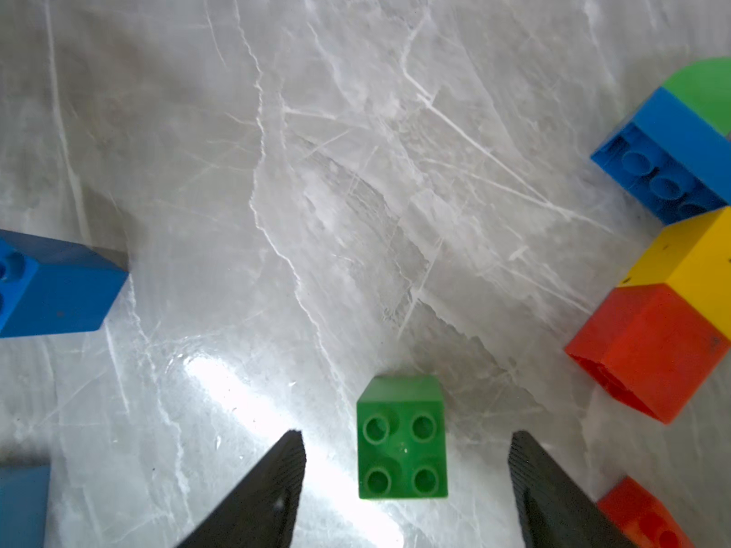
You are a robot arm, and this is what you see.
**Suppose the blue brick located at 43,286 and a cup placed at the exact middle of the image trade positions. Which way does the blue brick located at 43,286 travel, right or left?**
right

**After giving the photo a quarter turn to the left, is the gripper below or above the blue brick located at 43,286?**
above

**If you crop this photo a little at a time from the bottom edge, which of the lego located at 399,406 or the blue brick located at 43,286 gets cut off first?**
the lego

